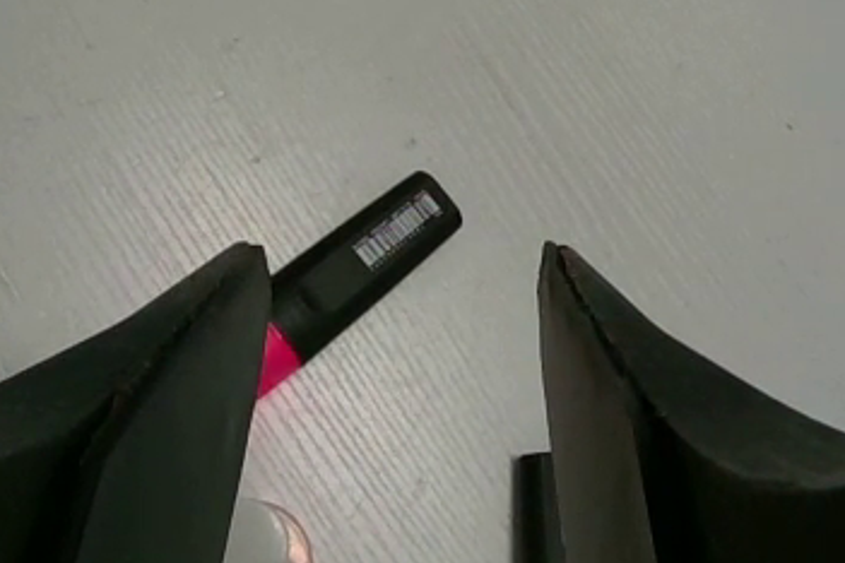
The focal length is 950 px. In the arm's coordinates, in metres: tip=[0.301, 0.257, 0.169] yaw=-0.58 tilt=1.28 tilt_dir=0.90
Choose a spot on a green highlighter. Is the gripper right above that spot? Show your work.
Green highlighter: at (545, 547)
Going straight down, the gripper lands at: (269, 398)
Gap right in the image ≈ 0.085 m
Gap up in the image ≈ -0.042 m
Image right, in the arm's axes = (cos(yaw), sin(yaw)) = (cos(-0.58), sin(-0.58)) = (0.836, -0.548)
Image up, in the arm's axes = (-sin(yaw), cos(yaw)) = (0.548, 0.836)
Move = gap right × image right + gap up × image up = 0.085 × (0.836, -0.548) + (-0.042) × (0.548, 0.836) = (0.048, -0.082) m
Goal = tip + move = (0.301, 0.257) + (0.048, -0.082) = (0.349, 0.175) m
Distance to move = √(0.048² + (-0.082)²) = 0.095 m
Lined up (within 0.02 m)? 0.095 ≥ 0.02, so no
